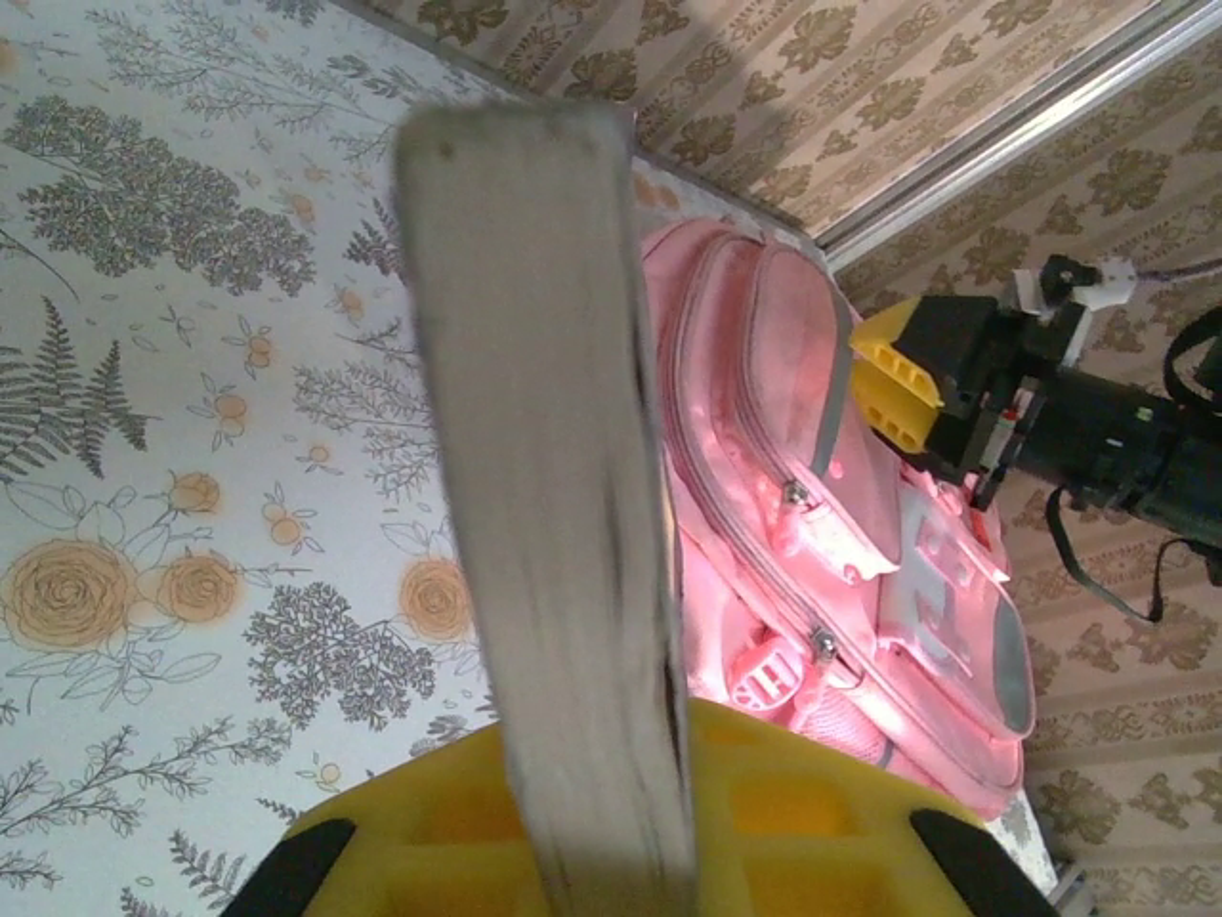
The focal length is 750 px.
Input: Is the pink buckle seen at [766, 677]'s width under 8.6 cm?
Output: yes
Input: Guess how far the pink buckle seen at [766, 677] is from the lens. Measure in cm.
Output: Roughly 37.3 cm from the viewpoint.
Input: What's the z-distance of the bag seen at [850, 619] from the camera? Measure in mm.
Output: The depth is 394 mm.
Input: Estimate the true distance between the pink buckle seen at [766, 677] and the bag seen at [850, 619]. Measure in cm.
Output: Looks like 5.9 cm.
